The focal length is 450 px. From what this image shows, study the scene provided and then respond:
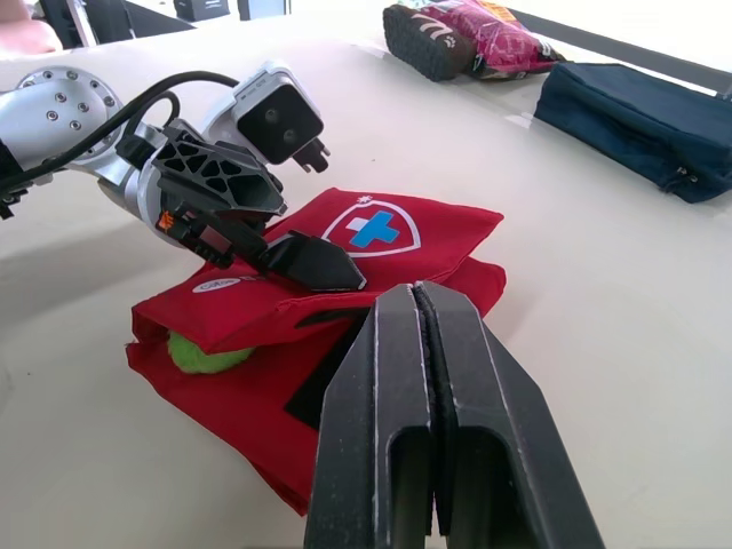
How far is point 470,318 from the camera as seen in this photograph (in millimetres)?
75

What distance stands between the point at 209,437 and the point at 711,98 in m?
0.623

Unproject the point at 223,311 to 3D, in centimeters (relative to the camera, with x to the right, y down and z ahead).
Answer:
(-7.2, 1.9, 22.1)

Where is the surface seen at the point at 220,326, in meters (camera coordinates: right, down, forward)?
(-0.070, 0.025, 0.212)

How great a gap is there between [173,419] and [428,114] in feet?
1.424

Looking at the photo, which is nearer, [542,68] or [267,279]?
[267,279]

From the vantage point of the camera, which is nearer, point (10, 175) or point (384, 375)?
point (384, 375)

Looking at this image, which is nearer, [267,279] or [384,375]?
[384,375]

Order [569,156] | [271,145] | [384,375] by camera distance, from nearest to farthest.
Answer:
[384,375] → [271,145] → [569,156]

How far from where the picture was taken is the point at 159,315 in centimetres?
23.3

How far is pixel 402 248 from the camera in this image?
0.266 m

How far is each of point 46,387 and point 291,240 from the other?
16.8cm

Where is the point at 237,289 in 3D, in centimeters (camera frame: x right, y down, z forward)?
(-7.0, 0.8, 23.9)

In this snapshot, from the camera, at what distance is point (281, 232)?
11.50 inches

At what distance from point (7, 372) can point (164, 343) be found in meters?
0.098

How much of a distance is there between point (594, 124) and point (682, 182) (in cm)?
11.1

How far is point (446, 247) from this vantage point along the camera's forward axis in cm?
26.5

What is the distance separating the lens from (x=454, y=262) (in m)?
0.254

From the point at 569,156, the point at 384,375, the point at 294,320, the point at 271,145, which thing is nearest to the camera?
the point at 384,375

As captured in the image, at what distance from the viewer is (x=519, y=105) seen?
0.567 m

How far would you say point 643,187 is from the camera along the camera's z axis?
0.449 metres

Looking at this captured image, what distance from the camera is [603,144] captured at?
484 mm

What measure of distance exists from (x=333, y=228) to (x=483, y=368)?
0.228m
